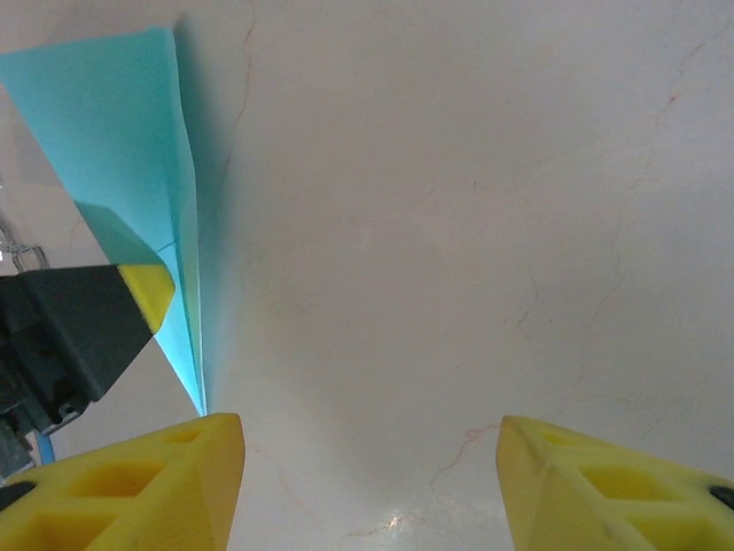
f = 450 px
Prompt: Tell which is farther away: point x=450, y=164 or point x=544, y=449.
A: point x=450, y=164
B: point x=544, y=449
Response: A

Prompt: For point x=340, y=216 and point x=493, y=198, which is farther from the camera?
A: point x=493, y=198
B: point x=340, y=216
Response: B

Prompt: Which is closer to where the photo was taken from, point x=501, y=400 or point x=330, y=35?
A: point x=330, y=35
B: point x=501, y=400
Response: B

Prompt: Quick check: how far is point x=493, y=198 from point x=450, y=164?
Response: 0.019 m

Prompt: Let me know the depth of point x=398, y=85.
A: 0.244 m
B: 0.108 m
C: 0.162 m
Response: C

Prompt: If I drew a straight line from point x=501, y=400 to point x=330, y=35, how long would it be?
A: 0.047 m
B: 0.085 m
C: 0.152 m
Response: C

